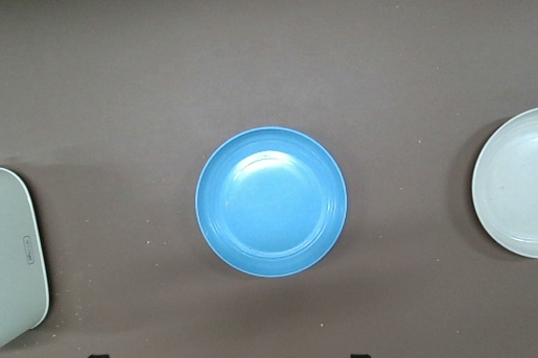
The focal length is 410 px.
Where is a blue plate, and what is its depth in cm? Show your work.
Pixel: (271, 192)
Opposite edges: (195, 201), (346, 201)
Size in pixels = 346 - 195 = 151 px
True size: about 19.9 cm
Distance from the camera = focal length * true size / size in pixels = 410 * 19.9 / 151 = 54.0 cm
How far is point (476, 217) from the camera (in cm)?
55.0
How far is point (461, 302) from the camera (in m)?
0.564
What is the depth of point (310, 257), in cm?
54.6
